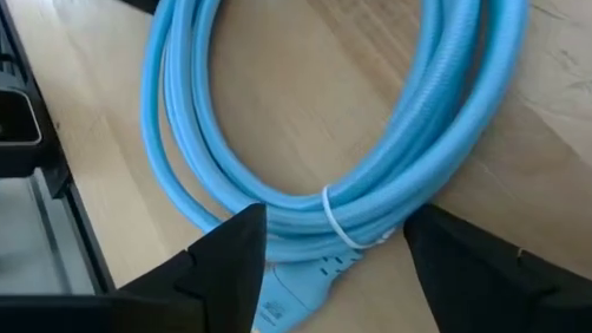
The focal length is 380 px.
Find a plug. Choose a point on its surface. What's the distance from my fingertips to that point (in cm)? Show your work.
Where the fingertips would meet: pixel (337, 216), depth ≈ 10.9 cm
Plug: pixel (296, 283), depth ≈ 11.8 cm
Ahead = object depth − fingertip depth = 11.8 − 10.9 = 0.9 cm
Right of the fingertips ≈ -1.2 cm
Down from the fingertips ≈ 2.3 cm
Distance = √(ahead² + right² + down²) = √(0.9² + (-1.2)² + 2.3²) = 2.7 cm
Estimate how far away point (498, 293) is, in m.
0.066
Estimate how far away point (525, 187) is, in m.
0.095
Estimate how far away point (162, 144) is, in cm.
15.0
